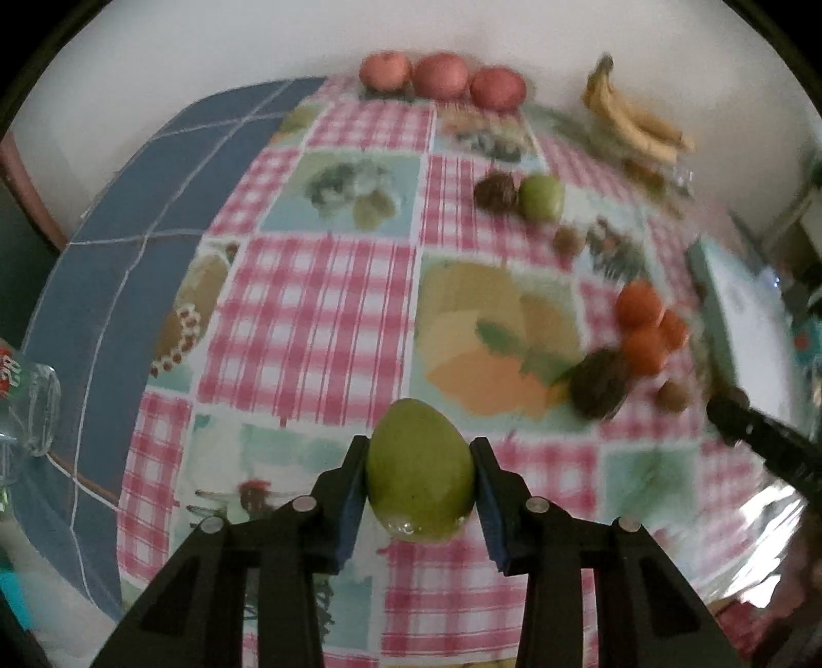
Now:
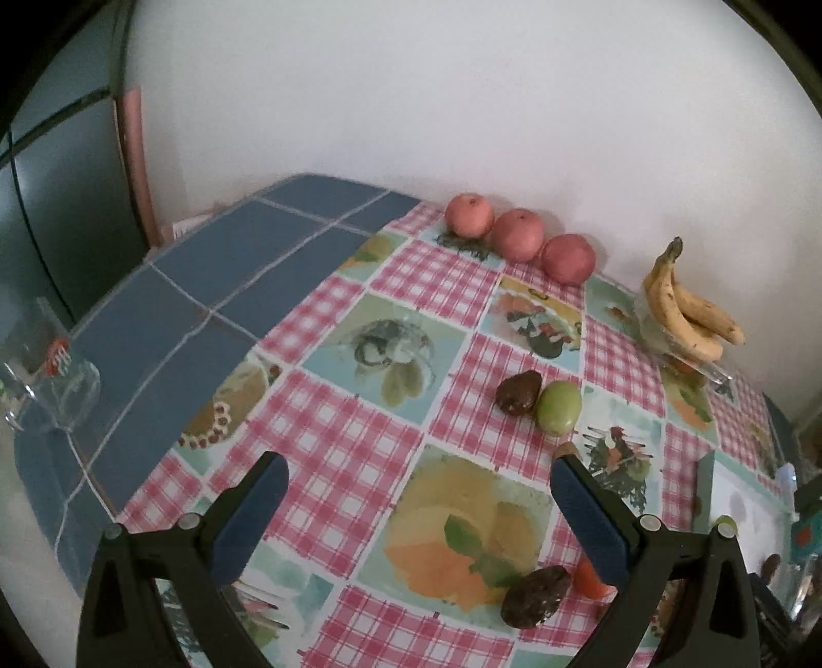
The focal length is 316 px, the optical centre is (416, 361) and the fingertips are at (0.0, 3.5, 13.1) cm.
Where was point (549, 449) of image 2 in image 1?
[546, 239]
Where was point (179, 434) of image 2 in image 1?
[150, 365]
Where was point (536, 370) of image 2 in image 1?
[503, 174]
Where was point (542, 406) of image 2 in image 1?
[525, 197]
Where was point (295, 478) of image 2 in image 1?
[292, 339]
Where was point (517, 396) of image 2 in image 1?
[497, 189]
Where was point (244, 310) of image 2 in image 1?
[180, 216]
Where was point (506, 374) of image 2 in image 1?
[475, 181]
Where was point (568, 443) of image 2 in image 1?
[563, 229]
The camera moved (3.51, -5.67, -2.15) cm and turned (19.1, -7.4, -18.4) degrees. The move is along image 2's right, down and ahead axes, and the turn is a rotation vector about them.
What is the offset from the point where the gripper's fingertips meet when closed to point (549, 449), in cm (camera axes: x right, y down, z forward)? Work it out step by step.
Same point in image 1: (546, 239)
Lens distortion: too large to triangulate
Depth by eye ≈ 25.0 cm
Right of the camera ≈ 11.6 cm
Down from the camera ≈ 7.7 cm
Offset = (right, down, depth) − fingertips = (11.6, 7.7, 25.0) − (0.0, 3.5, 13.1) = (11.6, 4.2, 11.9) cm
Between the fingers? no
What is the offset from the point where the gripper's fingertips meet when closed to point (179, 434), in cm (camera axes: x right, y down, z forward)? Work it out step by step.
Same point in image 1: (150, 365)
Lens distortion: too large to triangulate
Depth by eye ≈ 20.2 cm
Right of the camera ≈ -19.6 cm
Down from the camera ≈ 6.0 cm
Offset = (right, down, depth) − fingertips = (-19.6, 6.0, 20.2) − (0.0, 3.5, 13.1) = (-19.6, 2.5, 7.1) cm
Between the fingers? no
